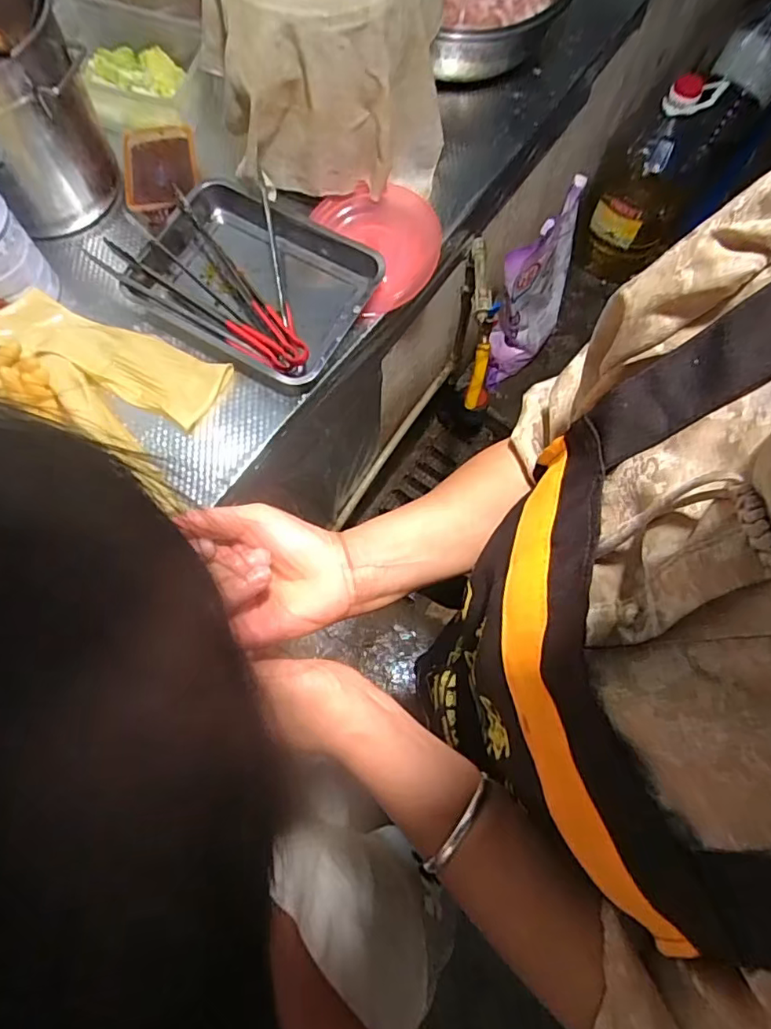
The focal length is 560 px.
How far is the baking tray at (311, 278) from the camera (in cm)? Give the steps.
Opposite edges: (146, 238), (339, 345)
Real size: about 33.8 cm
Apparent size = sqrt((339 - 146)^2 + (345 - 238)^2) = 221 px
Distance = focal length * real size / apparent size = 560 * 33.8 / 221 = 85.6 cm
